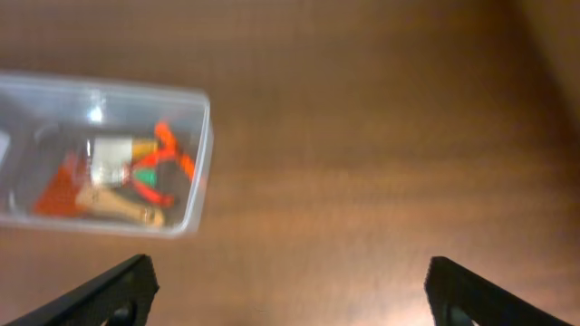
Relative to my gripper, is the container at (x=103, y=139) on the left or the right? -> left
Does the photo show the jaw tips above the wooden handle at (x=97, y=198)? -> no
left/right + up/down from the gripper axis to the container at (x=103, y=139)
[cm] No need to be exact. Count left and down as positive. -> [27, 8]
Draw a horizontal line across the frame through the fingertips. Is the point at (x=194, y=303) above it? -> no
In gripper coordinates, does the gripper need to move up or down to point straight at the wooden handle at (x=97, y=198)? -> down
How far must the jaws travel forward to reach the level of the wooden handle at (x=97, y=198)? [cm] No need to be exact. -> 28
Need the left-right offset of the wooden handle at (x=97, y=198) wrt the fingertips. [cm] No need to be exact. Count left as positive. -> 27
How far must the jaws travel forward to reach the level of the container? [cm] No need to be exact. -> 33
